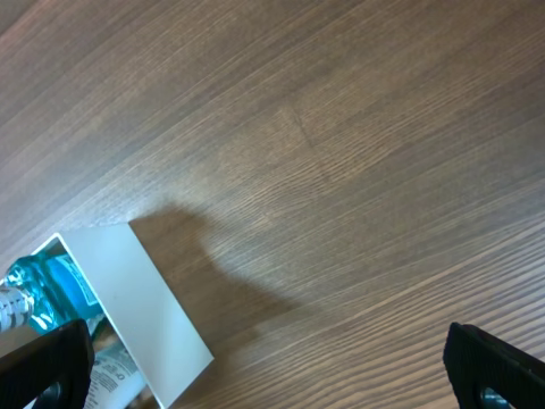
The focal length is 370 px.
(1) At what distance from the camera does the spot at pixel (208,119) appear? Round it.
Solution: 40 cm
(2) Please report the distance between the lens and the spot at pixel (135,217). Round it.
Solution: 43 cm
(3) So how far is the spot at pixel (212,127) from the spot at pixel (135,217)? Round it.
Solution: 14 cm
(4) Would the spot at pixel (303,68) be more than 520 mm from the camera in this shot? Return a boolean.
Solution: false
